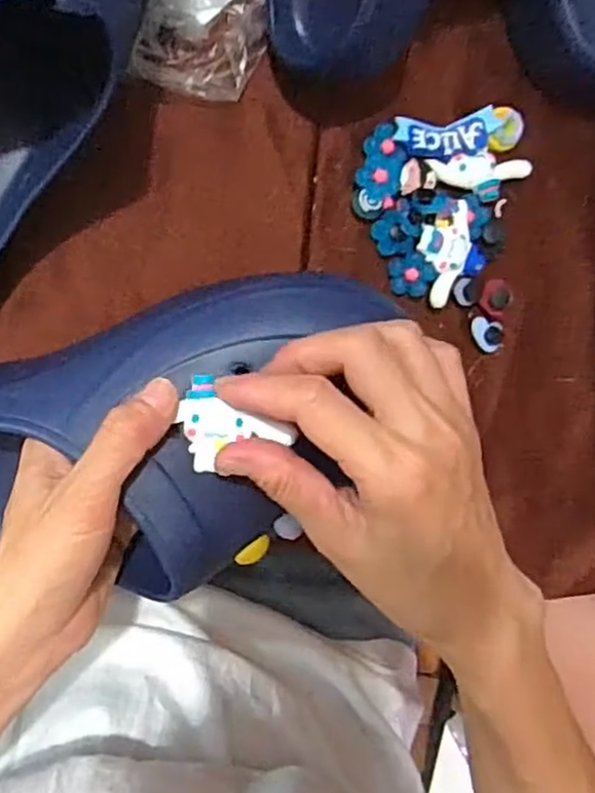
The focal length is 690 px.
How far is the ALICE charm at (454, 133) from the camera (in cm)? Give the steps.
Opposite edges: (393, 136), (500, 124)
Physical size ≈ 6.0 cm
Size in pixels = √((500 - 393)² + (136 - 124)²) = 108 px
Depth = focal length × physical size / size in pixels = 690 × 6.0 / 108 = 38.3 cm
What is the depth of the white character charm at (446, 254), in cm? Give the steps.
Opposite edges: (467, 202), (429, 305)
Physical size ≈ 6.1 cm
Size in pixels = √((467 - 429)² + (305 - 202)²) = 110 px
Depth = focal length × physical size / size in pixels = 690 × 6.1 / 110 = 38.3 cm
